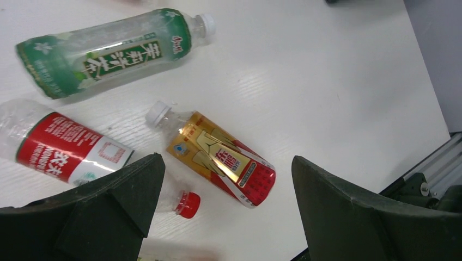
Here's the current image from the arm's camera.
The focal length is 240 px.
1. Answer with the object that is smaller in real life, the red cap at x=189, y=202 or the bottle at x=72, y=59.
The red cap
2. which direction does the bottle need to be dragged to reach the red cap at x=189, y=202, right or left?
Right
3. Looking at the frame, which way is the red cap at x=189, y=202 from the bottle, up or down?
Down
